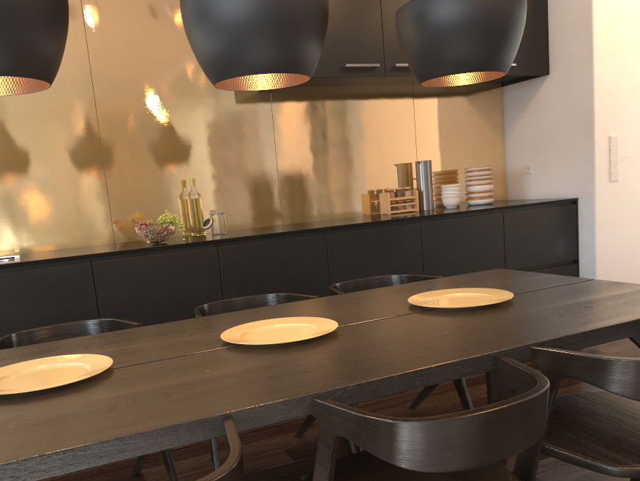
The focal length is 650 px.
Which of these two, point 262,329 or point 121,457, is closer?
point 121,457

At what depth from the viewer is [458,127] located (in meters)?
4.84

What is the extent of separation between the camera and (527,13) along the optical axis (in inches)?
175

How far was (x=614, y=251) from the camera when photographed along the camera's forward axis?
4.39 m

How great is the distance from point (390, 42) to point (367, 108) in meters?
0.58

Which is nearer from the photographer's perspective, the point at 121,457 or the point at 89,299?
the point at 121,457

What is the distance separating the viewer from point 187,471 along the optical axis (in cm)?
260

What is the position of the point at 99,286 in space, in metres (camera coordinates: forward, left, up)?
(3.13, 1.07, -0.22)

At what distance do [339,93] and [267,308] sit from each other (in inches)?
93.7

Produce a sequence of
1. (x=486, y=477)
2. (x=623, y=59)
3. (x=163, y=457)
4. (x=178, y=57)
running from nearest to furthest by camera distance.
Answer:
1. (x=486, y=477)
2. (x=163, y=457)
3. (x=178, y=57)
4. (x=623, y=59)

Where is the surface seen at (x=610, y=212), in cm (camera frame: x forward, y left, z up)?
(436, -194, 18)

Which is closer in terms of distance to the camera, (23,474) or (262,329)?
(23,474)

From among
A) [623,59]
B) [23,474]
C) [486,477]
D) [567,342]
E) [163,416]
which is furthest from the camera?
[623,59]

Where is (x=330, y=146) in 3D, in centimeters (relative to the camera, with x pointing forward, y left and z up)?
(441, -7, 63)

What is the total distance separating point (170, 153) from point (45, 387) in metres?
2.60

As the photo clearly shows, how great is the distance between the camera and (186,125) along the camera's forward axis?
3.99m

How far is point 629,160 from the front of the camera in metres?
4.41

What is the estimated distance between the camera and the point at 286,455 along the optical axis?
8.81 ft

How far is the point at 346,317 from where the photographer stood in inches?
83.3

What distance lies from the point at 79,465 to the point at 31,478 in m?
0.08

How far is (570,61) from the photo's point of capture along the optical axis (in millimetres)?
4388

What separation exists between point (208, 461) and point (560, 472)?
1.41 meters

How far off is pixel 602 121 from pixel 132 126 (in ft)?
9.70
